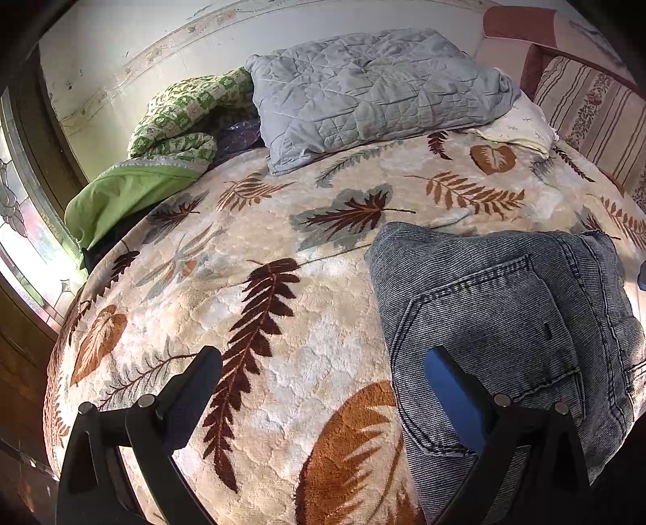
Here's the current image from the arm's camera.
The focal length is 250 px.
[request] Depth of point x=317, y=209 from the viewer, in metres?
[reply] 0.330
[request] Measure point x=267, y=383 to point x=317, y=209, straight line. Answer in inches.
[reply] 9.3
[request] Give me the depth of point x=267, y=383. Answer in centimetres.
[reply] 17.3
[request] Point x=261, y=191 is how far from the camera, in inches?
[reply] 16.3
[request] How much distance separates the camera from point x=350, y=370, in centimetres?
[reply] 17.0
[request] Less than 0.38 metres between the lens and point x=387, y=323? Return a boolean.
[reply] true
